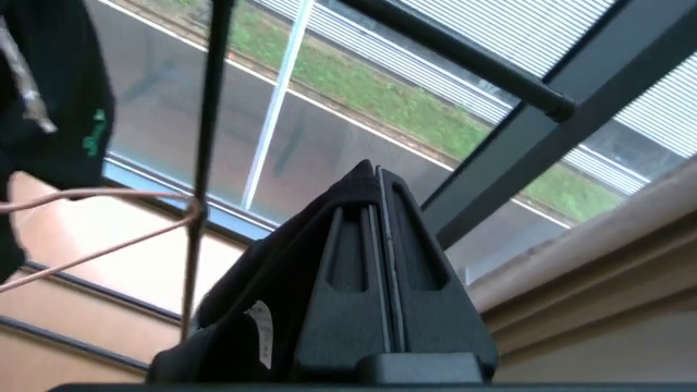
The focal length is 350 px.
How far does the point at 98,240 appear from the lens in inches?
48.05

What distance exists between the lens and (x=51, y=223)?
1192 mm

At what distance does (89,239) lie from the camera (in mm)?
1211

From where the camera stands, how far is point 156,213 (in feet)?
4.43

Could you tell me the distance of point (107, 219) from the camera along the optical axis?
127.2 cm
